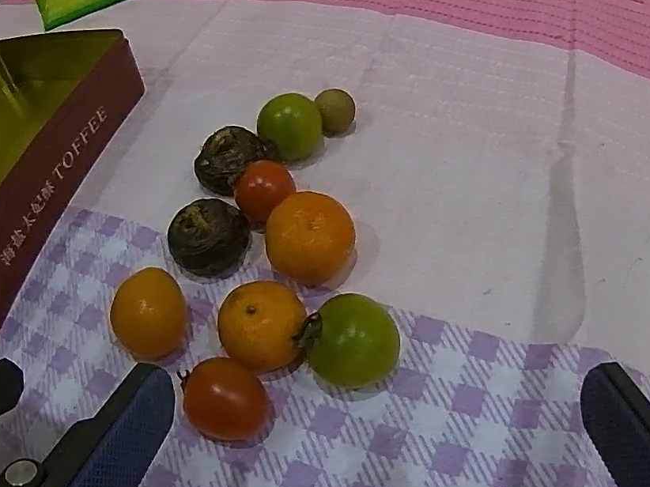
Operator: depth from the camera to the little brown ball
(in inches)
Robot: 10.6
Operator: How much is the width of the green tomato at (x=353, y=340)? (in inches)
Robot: 1.4
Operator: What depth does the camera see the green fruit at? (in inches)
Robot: 9.8
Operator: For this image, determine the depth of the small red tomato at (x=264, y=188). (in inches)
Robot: 8.9
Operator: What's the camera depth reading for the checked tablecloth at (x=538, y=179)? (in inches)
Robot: 10.2
